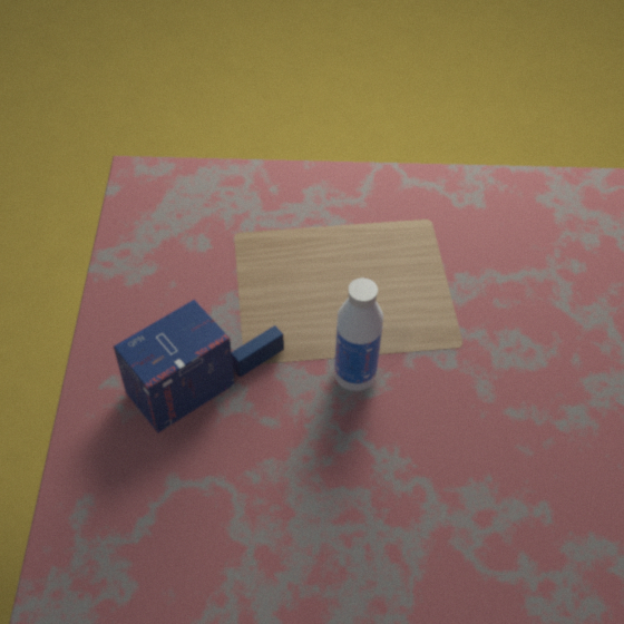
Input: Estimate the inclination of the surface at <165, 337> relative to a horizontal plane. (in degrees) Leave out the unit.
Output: 0
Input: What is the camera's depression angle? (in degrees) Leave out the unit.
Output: 52
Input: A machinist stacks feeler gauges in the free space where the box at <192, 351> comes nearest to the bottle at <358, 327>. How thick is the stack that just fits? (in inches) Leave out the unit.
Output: 4.6
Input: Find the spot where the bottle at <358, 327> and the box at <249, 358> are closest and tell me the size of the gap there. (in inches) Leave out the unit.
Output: 2.5
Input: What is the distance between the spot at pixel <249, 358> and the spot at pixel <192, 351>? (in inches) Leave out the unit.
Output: 3.6
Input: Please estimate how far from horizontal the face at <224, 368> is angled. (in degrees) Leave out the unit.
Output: 90
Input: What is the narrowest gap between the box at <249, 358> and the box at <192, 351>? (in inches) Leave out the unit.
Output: 0.4
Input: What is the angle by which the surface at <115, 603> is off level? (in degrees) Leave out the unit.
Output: 0
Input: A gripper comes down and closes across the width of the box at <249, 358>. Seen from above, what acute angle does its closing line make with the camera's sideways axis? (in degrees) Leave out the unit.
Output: 50
